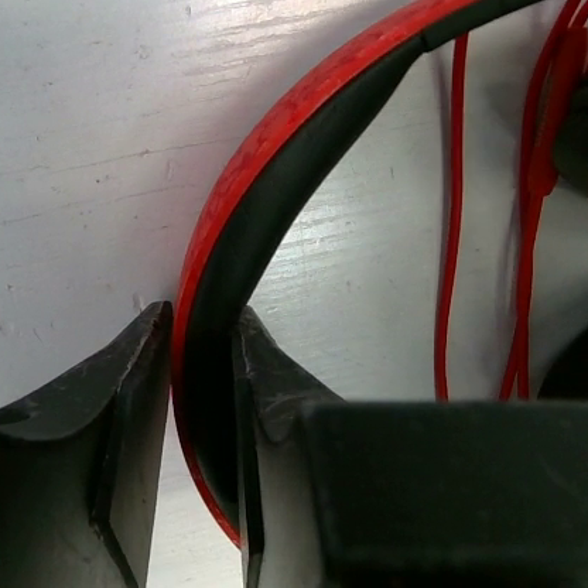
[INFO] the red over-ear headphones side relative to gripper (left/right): right
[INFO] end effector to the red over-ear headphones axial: 3.0 cm
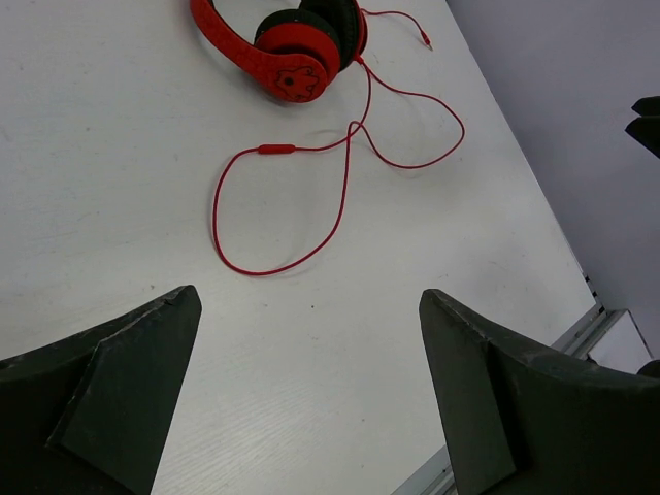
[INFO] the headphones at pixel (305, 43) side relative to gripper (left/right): left
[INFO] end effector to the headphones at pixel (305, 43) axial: 30.6 cm
